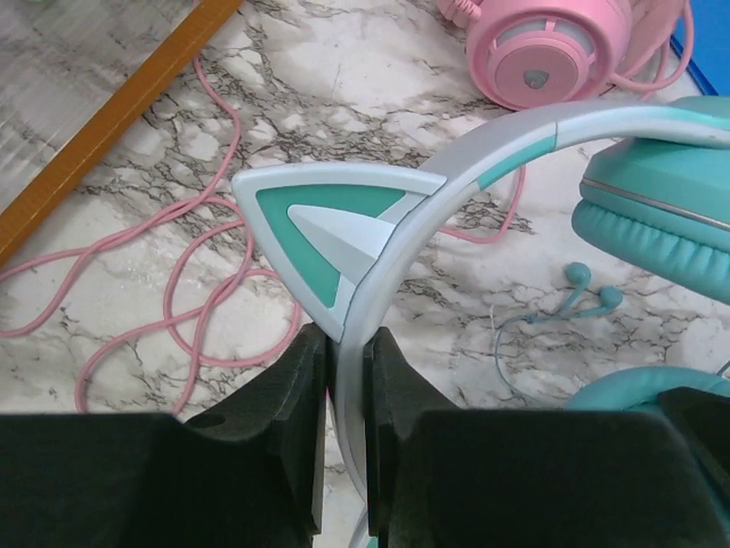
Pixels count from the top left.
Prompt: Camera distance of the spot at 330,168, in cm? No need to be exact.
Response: 11 centimetres from the camera.

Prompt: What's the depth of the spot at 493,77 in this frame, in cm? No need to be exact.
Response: It's 31 centimetres away.

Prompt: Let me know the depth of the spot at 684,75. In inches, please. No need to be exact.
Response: Maybe 15 inches.

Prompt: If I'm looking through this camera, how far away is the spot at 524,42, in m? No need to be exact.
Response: Looks like 0.28 metres.

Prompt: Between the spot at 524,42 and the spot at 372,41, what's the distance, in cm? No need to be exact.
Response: That's roughly 13 centimetres.

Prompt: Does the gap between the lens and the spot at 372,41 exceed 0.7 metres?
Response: No.

